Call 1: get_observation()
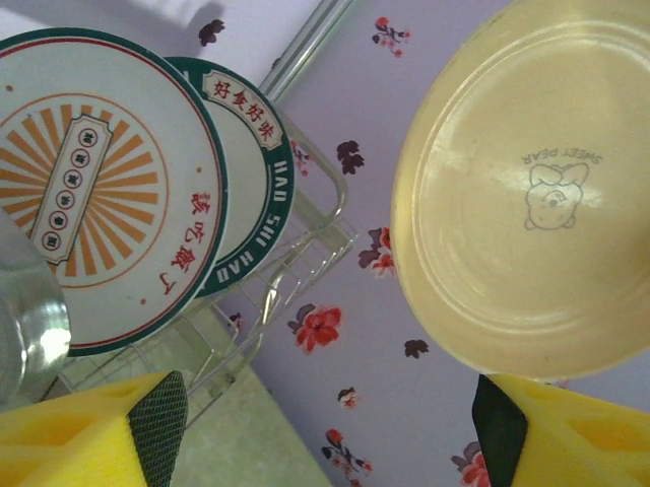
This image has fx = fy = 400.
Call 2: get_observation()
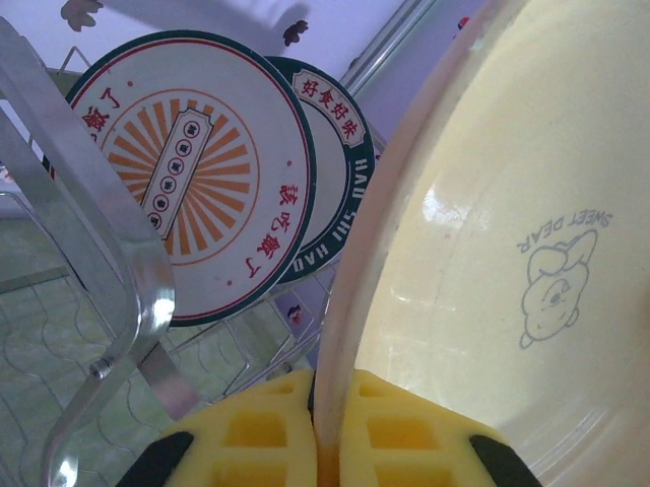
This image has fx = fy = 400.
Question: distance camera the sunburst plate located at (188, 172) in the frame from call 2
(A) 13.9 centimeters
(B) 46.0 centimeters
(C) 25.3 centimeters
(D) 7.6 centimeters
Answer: (C)

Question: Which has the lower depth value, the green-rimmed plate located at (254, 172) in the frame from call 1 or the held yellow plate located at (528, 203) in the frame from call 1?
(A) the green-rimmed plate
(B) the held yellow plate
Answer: (B)

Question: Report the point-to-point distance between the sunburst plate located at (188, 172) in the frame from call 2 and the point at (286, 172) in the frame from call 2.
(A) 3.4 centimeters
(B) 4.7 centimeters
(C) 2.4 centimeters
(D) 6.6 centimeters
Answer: (D)

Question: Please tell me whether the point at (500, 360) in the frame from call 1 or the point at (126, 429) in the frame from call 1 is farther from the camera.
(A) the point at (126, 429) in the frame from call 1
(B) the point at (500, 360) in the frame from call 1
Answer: (B)

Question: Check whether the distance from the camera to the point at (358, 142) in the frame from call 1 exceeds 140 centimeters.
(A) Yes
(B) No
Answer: (B)

